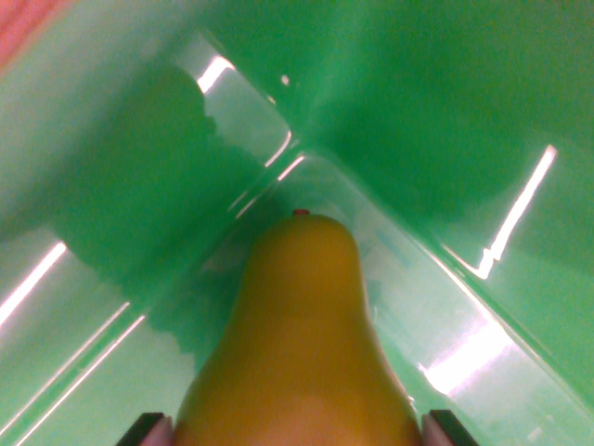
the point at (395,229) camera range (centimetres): 20
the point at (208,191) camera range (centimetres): 19
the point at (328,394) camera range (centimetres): 11
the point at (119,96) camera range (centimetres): 18
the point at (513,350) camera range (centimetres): 20
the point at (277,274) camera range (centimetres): 14
